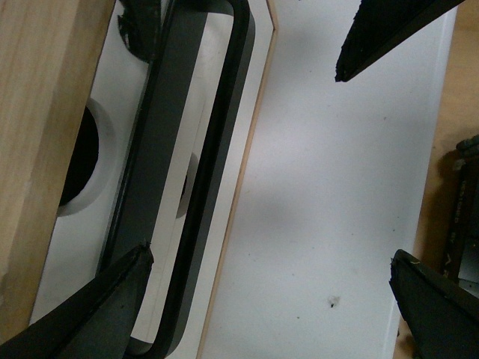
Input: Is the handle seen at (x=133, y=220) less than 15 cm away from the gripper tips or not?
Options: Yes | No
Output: Yes
